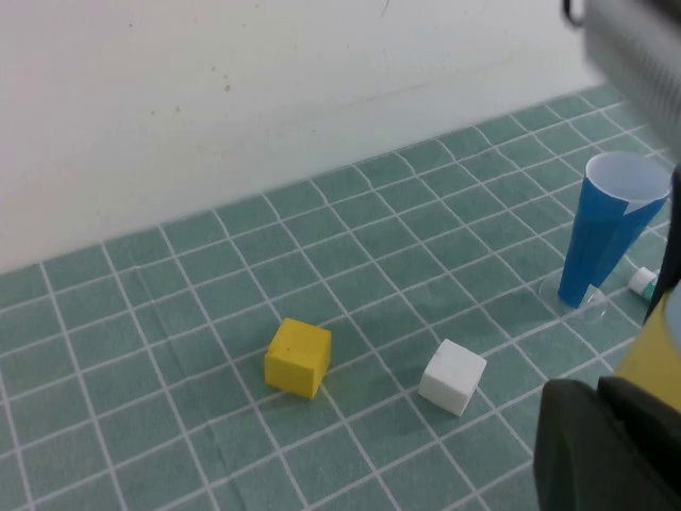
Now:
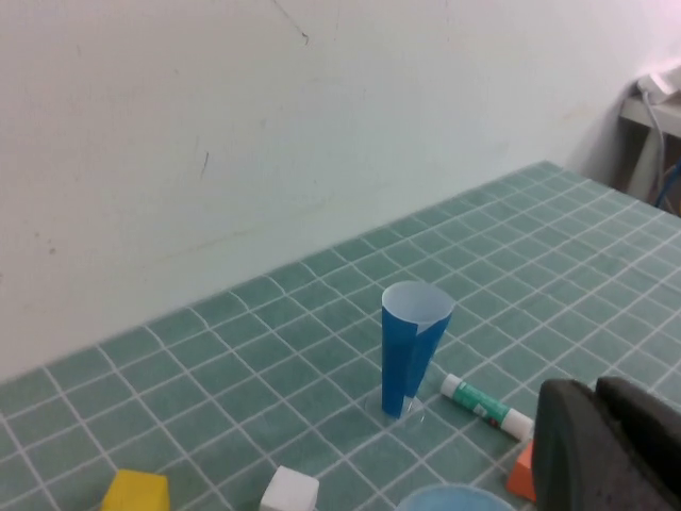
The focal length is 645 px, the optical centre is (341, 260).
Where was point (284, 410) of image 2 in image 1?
[449, 283]
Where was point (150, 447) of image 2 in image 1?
[312, 301]
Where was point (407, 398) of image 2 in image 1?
[591, 287]
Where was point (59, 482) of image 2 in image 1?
[225, 322]
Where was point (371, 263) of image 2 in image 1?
[555, 135]
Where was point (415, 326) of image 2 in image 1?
[624, 204]
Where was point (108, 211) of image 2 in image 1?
[283, 50]
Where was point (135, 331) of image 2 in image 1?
[300, 184]
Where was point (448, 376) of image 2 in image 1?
[640, 269]
